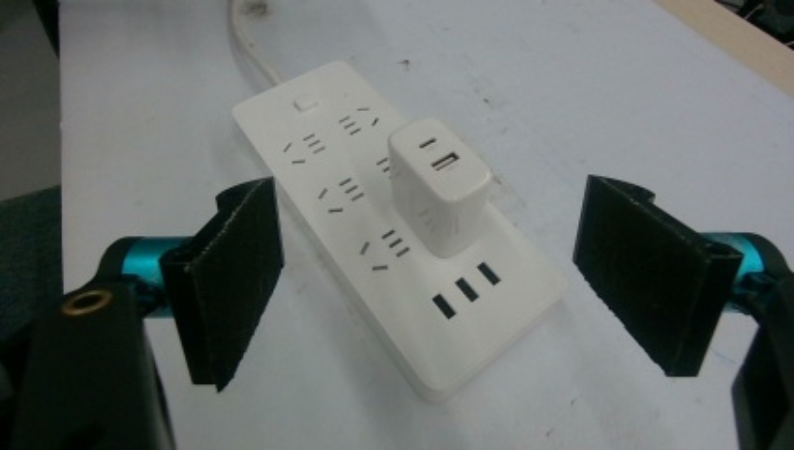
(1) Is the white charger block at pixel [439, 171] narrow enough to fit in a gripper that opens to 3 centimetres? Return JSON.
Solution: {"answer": false}
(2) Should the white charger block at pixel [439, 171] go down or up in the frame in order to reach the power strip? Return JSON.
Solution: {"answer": "down"}
